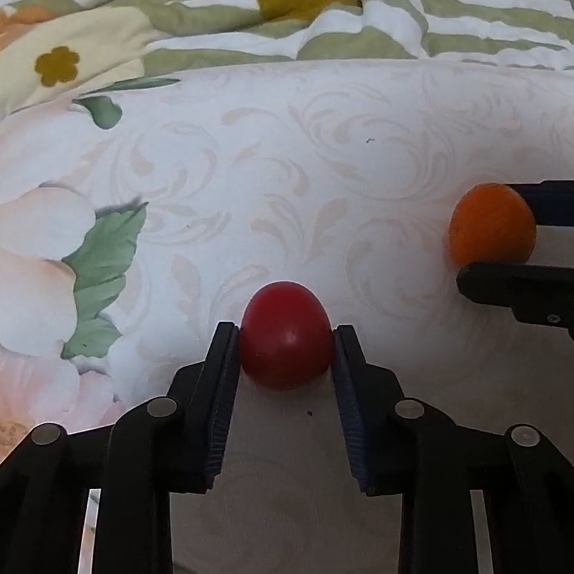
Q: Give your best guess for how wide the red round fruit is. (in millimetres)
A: 27 millimetres
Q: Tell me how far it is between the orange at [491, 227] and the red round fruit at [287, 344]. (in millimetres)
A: 80 millimetres
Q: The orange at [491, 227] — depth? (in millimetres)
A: 123 millimetres
